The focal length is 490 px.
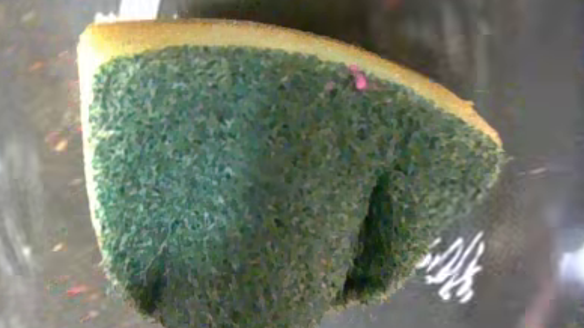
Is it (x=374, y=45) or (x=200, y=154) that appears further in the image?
(x=374, y=45)

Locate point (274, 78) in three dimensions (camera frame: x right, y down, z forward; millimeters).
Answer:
(-3, -13, 74)

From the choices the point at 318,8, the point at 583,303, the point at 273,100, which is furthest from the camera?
the point at 583,303

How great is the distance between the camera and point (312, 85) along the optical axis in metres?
0.075

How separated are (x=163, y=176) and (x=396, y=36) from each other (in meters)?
0.057

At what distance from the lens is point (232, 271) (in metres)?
0.075

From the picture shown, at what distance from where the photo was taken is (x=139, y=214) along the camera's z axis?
7.7 centimetres

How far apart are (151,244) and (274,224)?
21 mm

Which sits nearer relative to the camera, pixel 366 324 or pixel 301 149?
pixel 301 149

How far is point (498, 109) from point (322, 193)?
53 millimetres

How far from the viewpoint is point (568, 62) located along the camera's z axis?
10.6 centimetres

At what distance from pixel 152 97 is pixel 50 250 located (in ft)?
0.250

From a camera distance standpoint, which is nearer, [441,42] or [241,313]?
[241,313]

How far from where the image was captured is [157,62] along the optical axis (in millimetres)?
71

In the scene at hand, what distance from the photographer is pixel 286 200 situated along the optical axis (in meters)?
0.076

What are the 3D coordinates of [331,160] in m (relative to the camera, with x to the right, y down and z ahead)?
(0.006, -0.001, 0.078)

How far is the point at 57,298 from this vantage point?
0.429 feet

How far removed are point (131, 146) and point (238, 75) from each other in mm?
20

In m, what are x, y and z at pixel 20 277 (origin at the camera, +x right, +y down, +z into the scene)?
(-0.076, 0.032, 0.128)

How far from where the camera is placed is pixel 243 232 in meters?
0.075

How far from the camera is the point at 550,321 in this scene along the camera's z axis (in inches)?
5.11

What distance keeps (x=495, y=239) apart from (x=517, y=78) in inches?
1.52

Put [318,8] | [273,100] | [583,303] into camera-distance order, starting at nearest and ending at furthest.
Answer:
1. [273,100]
2. [318,8]
3. [583,303]
